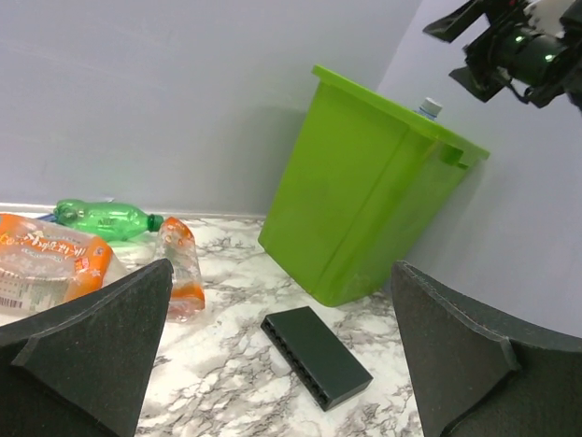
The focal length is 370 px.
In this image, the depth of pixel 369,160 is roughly 60.3 cm.
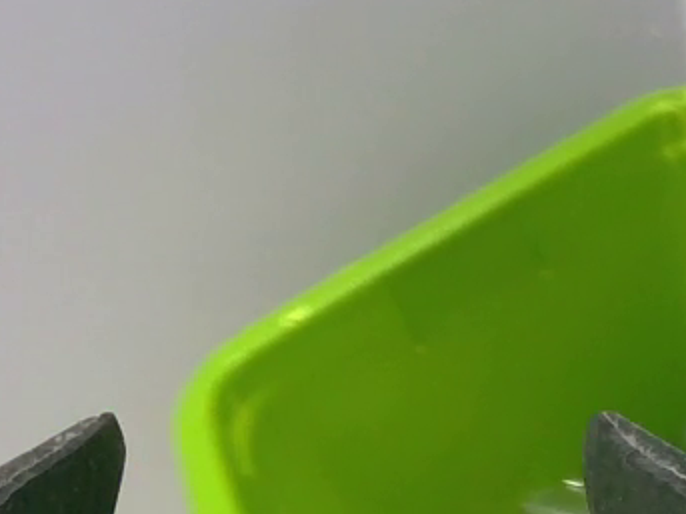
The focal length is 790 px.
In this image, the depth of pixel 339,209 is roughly 43.0 cm.
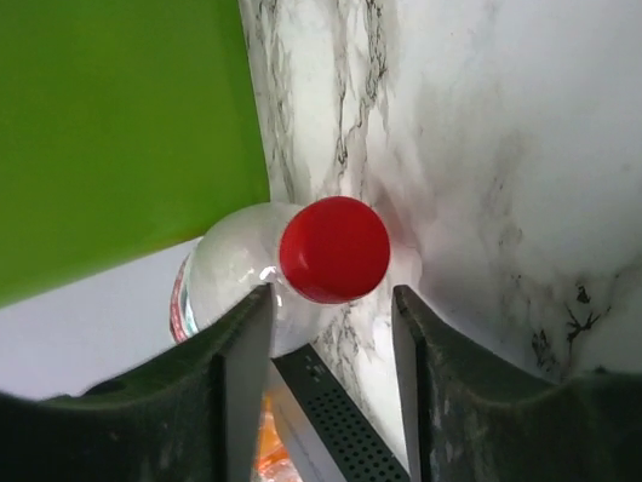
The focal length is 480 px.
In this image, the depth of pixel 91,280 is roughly 60.2 cm.
